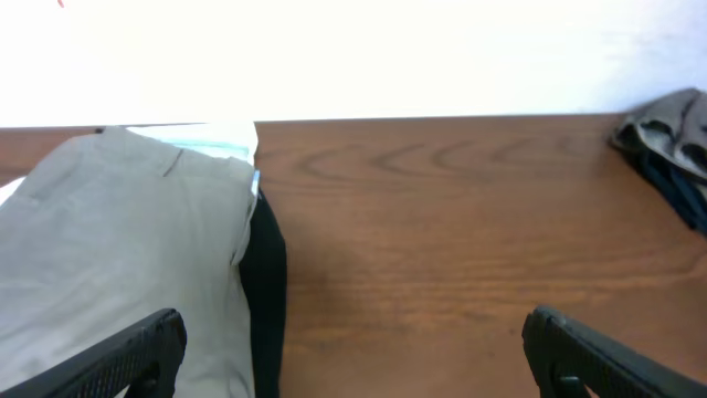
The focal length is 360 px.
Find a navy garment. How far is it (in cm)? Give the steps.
Location: (263, 263)
Edges: (245, 294), (285, 294)
Apparent size = 285 − 245 = 40 px
True size ≈ 4.1 cm
Depth = focal length × true size / apparent size = 360 × 4.1 / 40 = 36.9 cm
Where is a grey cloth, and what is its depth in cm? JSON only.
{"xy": [664, 128], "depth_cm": 55.5}
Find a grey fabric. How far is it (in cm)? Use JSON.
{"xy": [124, 216], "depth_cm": 38.9}
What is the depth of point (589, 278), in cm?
44.4
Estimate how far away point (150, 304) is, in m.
0.332
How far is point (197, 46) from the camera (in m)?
0.452
